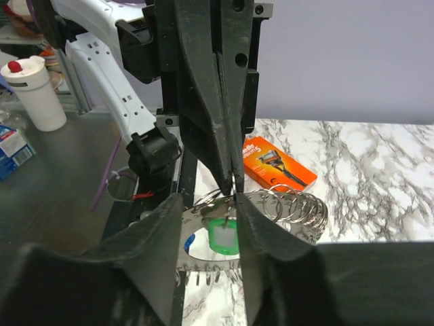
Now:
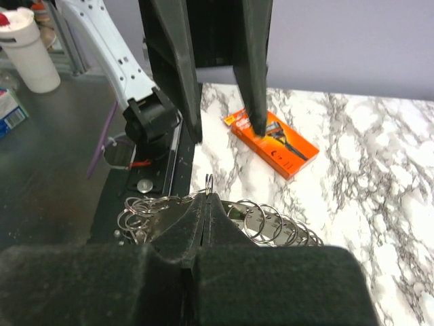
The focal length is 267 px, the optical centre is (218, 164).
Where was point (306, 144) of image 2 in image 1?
[304, 170]
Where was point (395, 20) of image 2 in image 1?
[377, 53]
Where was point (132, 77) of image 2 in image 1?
[135, 113]
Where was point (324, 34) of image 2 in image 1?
[314, 68]
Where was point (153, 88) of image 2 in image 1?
[155, 123]
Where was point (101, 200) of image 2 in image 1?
[105, 232]
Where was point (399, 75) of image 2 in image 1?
[388, 102]
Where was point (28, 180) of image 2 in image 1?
[33, 215]
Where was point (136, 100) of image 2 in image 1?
[139, 134]
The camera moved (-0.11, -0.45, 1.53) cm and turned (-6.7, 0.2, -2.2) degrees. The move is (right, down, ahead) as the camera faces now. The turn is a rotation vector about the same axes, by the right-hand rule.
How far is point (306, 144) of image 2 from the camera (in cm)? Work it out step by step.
Match in image 1: (304, 170)
Lens distortion: small
Corrected for the turn = (304, 170) rotated by (6.7, -0.2, 2.2) degrees = (304, 142)
Shift in x = 304 − 306 = -2 px, too small to triangulate
Depth by eye ≈ 57.9 cm
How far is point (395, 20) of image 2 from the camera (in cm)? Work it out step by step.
Match in image 1: (377, 53)
Lens distortion: small
Corrected for the turn = (377, 53) rotated by (6.7, -0.2, 2.2) degrees = (390, 21)
Shift in x = 390 − 395 = -5 px, too small to triangulate
Depth by eye ≈ 61.0 cm
